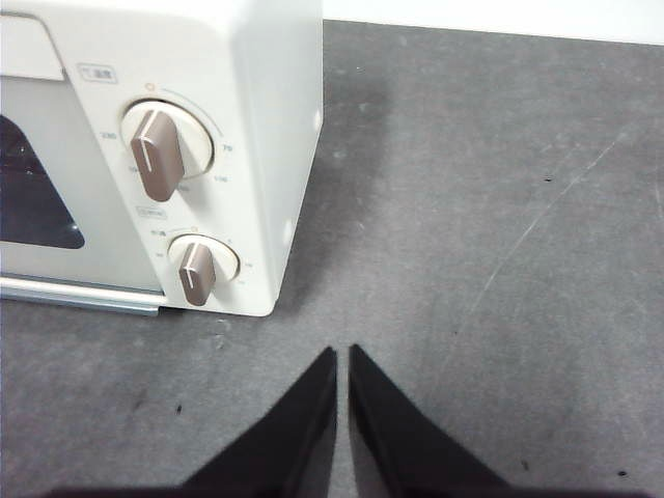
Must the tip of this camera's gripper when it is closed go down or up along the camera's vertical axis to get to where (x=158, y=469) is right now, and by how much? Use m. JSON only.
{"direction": "down", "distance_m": 0.088}

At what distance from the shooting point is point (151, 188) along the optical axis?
0.18 metres

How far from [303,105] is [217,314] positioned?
14.8 centimetres

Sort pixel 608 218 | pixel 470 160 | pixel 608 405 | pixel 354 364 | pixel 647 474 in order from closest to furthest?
1. pixel 354 364
2. pixel 647 474
3. pixel 608 405
4. pixel 608 218
5. pixel 470 160

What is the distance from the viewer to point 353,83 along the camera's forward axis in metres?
0.51

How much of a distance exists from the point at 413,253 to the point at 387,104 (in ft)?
0.67

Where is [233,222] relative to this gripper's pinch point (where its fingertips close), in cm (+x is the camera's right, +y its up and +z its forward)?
(-5.1, 4.1, 9.6)

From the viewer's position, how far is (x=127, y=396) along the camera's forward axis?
0.898 feet

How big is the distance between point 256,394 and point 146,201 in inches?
5.13

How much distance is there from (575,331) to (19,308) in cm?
36.8

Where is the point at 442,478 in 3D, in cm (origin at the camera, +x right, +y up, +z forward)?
(1.4, -3.3, 6.6)

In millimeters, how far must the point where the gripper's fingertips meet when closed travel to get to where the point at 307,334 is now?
185

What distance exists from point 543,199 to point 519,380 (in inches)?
6.84

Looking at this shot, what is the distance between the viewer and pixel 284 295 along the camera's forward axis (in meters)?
0.32

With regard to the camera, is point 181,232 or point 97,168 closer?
point 97,168

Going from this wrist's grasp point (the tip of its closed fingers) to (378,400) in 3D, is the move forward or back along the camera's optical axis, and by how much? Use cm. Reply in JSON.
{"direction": "back", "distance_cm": 3.4}

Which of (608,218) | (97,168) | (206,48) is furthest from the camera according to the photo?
(608,218)

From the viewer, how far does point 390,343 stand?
301 millimetres

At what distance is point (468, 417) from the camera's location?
271 millimetres

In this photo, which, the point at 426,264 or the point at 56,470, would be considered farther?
the point at 426,264

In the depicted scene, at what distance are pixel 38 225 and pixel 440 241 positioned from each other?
262 millimetres

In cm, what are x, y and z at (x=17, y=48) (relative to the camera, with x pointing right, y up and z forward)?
(-11.4, 7.0, 16.4)

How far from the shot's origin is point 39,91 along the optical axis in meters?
0.18

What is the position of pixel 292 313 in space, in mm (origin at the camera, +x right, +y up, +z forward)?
(-32, -45, 314)

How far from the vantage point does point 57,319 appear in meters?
0.31

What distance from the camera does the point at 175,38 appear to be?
15.5 cm
